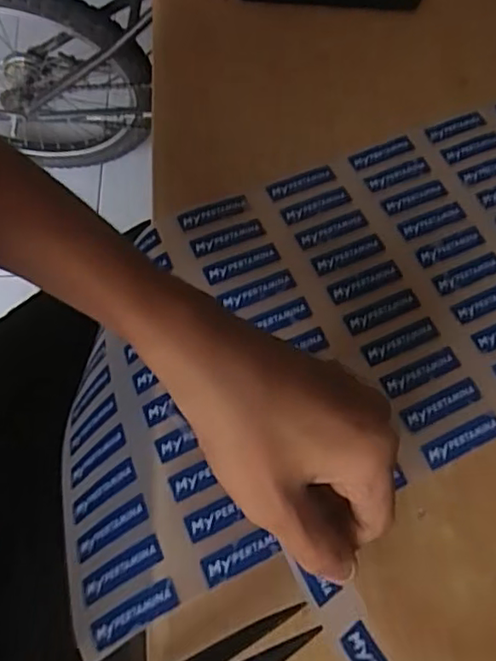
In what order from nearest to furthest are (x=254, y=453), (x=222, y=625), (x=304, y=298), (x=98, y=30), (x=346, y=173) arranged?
(x=254, y=453), (x=222, y=625), (x=304, y=298), (x=346, y=173), (x=98, y=30)

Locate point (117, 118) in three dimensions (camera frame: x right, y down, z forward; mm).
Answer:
(-238, -385, 1047)

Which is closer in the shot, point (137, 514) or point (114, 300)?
point (114, 300)

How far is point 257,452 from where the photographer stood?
0.786 feet

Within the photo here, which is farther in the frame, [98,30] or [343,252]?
[98,30]

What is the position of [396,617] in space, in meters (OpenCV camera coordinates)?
(0.070, 0.134, 0.311)

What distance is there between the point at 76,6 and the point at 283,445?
2.818 feet

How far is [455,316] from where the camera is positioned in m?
0.375

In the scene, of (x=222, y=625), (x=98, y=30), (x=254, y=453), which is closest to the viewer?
(x=254, y=453)

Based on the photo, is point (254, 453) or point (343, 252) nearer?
point (254, 453)

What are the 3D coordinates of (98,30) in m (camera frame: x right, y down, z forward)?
(-0.233, -0.467, 0.879)

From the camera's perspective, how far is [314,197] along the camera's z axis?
39.9 cm

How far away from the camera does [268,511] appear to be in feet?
0.796

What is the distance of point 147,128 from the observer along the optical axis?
3.588ft

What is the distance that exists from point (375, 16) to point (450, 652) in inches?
17.39

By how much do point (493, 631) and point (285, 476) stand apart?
0.502ft

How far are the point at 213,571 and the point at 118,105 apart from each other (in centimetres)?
92.8

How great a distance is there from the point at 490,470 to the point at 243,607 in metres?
0.148

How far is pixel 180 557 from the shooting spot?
31.4 centimetres

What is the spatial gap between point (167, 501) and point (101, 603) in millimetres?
57

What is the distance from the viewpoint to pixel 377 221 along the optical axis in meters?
0.395

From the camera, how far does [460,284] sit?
0.384m

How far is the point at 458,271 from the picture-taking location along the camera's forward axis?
386 mm
